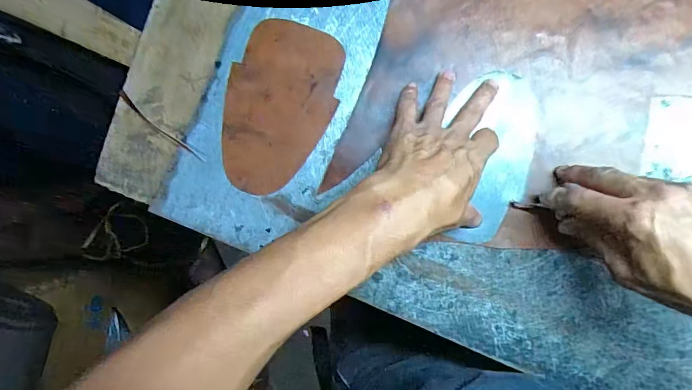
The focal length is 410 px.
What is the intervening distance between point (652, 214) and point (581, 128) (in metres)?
0.126

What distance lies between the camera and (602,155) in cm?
36.6

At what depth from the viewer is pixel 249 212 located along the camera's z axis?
0.395m

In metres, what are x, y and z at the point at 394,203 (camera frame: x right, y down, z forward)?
(0.030, 0.005, 0.254)

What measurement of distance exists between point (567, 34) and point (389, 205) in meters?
0.252

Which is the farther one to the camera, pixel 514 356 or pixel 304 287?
pixel 514 356

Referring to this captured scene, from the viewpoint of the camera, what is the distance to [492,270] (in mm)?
374

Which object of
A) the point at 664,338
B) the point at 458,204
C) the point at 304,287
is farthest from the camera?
the point at 664,338

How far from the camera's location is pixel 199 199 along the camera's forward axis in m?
0.394

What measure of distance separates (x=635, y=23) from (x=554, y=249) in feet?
0.688

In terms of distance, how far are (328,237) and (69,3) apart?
0.970 ft

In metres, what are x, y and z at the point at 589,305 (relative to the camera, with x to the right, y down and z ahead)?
(0.217, 0.098, 0.366)

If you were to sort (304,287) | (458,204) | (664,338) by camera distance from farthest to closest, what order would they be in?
(664,338) > (458,204) > (304,287)

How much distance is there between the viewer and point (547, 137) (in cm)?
36.8

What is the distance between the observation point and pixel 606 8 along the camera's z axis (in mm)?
363

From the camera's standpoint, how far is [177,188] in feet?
1.305

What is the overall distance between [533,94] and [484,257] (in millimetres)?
153

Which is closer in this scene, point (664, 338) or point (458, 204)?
point (458, 204)

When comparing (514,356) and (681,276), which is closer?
(681,276)

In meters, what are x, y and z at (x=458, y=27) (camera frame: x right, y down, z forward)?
(0.103, -0.153, 0.374)

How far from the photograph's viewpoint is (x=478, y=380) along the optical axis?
0.331m

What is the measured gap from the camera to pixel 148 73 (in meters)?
0.409
